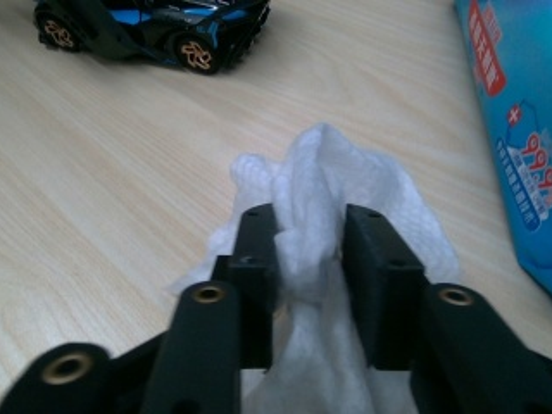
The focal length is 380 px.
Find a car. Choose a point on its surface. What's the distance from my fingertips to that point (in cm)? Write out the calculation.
Where the fingertips would meet: pixel (301, 235), depth ≈ 11.2 cm
Car: pixel (157, 26), depth ≈ 18.6 cm
Forward = object depth - fingertip depth = 18.6 - 11.2 = 7.4 cm
Right of the fingertips ≈ -6.6 cm
Down from the fingertips ≈ -9.9 cm
Straight-line distance = sqrt(forward^2 + right^2 + down^2) = sqrt(7.4^2 + (-6.6)^2 + (-9.9)^2) = 14.0 cm
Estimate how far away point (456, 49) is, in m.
0.200
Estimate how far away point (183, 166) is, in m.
0.164
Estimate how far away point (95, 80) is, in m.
0.204
